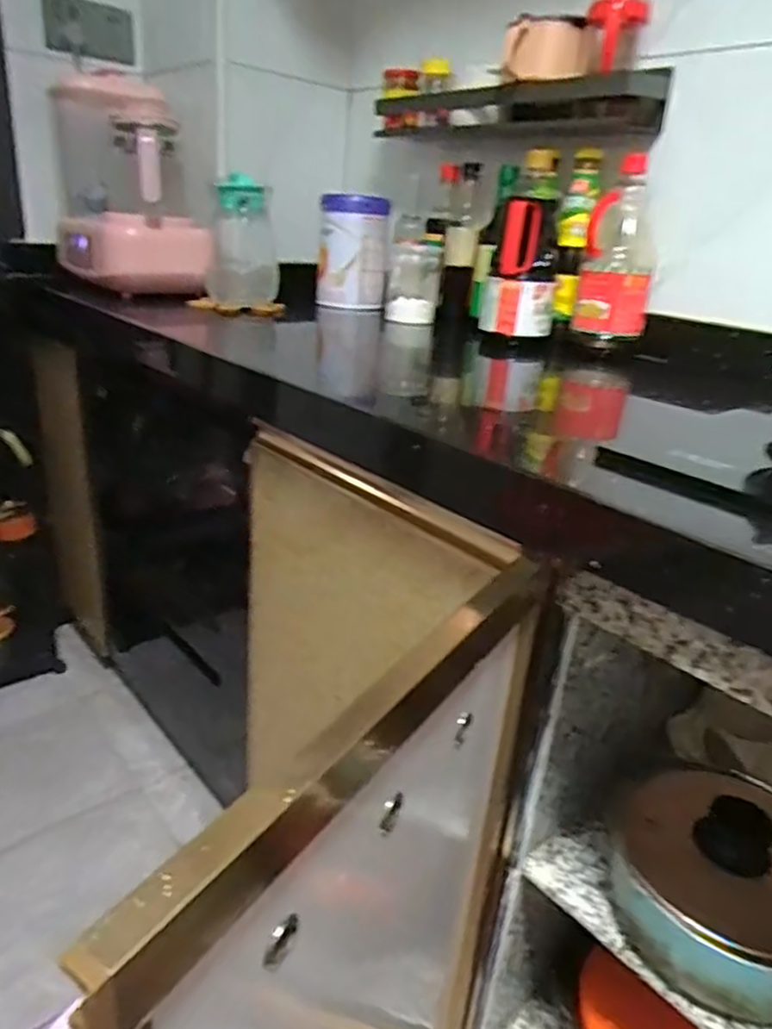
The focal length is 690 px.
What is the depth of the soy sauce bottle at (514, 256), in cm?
99.7
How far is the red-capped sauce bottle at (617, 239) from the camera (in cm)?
95.5
